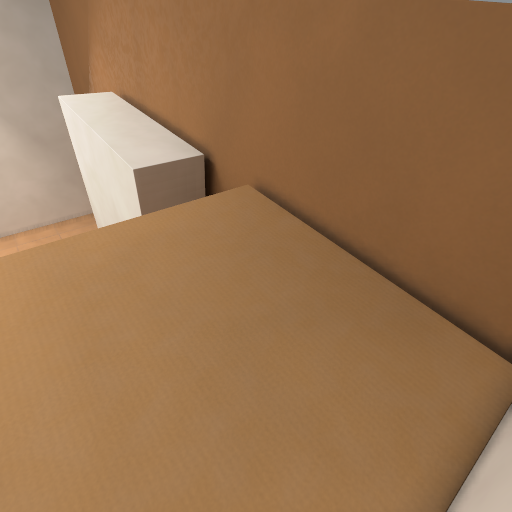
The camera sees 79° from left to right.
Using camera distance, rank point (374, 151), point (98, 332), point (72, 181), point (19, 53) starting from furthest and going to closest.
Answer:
point (72, 181) > point (19, 53) > point (374, 151) > point (98, 332)

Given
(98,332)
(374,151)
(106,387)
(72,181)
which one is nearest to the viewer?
(106,387)

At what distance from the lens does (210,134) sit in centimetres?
104.8

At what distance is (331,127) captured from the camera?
0.662 meters

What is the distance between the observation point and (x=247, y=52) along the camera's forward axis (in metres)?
0.778

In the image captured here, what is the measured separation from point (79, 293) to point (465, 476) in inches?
24.96

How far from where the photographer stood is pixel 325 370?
47.7cm

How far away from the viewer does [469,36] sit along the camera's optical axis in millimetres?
432

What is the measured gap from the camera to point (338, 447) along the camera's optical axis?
0.396 metres

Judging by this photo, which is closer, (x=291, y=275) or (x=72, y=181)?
(x=291, y=275)

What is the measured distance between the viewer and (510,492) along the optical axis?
261mm

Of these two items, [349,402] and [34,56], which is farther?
[34,56]

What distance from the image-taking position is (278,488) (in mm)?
358

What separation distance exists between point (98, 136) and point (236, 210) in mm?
684

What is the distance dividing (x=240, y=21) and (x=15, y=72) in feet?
8.090

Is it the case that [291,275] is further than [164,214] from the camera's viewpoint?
No

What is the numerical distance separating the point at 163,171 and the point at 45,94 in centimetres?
226.7

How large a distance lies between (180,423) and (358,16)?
2.314 feet

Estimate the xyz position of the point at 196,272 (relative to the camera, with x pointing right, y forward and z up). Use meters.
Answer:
(-0.119, 0.620, -0.033)

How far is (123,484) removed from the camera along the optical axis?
34.9cm

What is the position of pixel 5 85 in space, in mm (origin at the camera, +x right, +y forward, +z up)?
(-1868, 2309, 1271)

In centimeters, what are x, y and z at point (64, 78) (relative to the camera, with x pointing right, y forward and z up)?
(-154.7, 250.2, 143.4)

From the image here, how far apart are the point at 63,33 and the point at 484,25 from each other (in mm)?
2493
